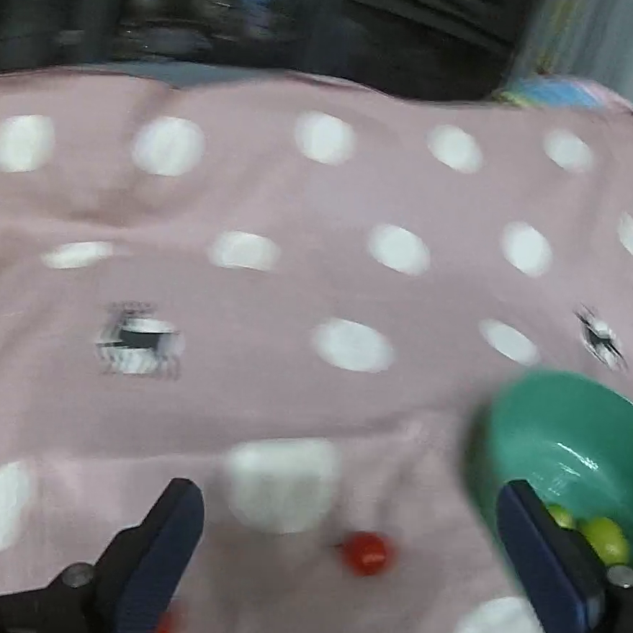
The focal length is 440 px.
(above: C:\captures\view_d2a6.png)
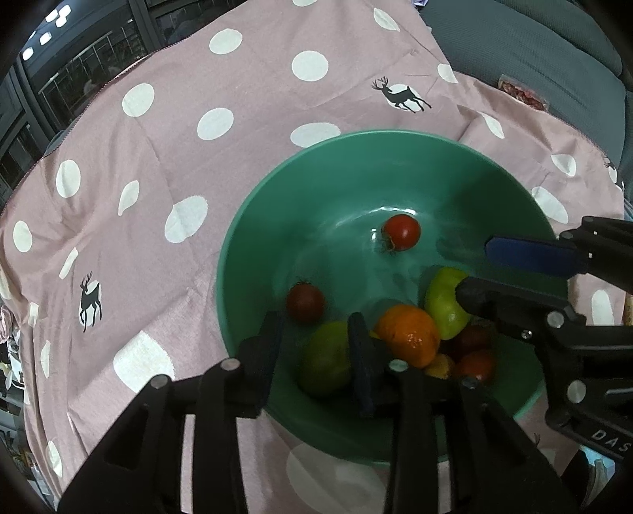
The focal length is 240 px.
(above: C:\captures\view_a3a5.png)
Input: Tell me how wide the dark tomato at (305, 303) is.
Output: roughly 2.8 centimeters
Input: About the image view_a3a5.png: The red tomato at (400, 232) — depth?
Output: I'd say 18.0 centimeters.
